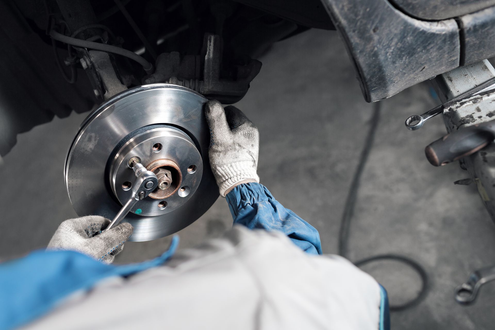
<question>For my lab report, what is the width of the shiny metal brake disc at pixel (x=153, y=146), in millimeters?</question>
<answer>302 mm</answer>
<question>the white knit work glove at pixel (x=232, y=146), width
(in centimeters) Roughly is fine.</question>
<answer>9 cm</answer>
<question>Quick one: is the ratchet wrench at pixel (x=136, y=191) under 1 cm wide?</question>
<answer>No</answer>
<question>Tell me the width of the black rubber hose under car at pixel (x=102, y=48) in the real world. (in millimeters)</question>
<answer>13 mm</answer>
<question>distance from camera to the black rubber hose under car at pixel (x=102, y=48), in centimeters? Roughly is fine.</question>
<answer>82 cm</answer>
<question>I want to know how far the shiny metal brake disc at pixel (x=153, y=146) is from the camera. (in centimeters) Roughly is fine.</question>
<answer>81 cm</answer>
